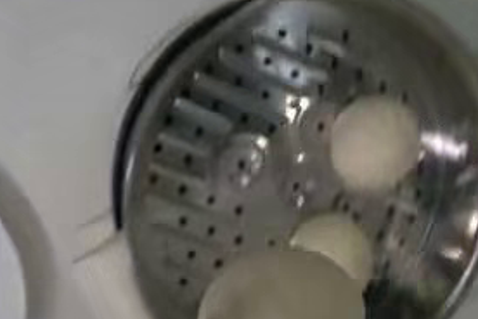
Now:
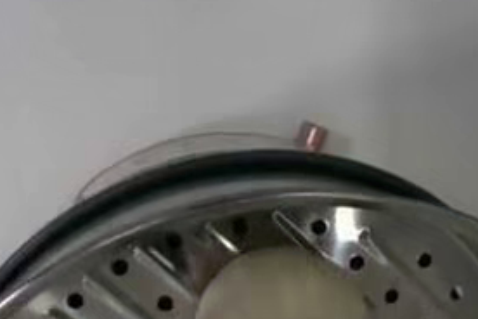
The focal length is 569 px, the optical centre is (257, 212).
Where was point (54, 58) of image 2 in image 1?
[73, 4]
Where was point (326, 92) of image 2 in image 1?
out of view
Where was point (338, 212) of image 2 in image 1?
[289, 19]
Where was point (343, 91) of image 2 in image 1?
out of view
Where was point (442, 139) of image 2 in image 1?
out of view
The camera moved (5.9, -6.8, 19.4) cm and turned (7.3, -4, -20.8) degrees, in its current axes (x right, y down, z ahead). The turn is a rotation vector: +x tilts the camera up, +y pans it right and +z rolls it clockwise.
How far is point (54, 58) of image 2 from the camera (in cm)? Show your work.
Same point in image 1: (73, 4)
Lens distortion: small
With the camera's turn undone = (73, 4) rotated by (-7.3, 4, 20.8) degrees = (190, 43)
Shift in x = 190 − 54 = 136 px
Pixels from centre = 190 − 257 = -67 px
Depth = (focal length × move right − pixels from centre × move ahead) / shift = (569 × 5.9 − (-67) × 19.4) / 136 = (3357.1 − (-1299.8)) / 136 = 4656.9 / 136 = 34.2 cm
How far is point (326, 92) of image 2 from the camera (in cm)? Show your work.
Same point in image 1: out of view, so can't triangulate
Depth by eye ≈ 38.3 cm
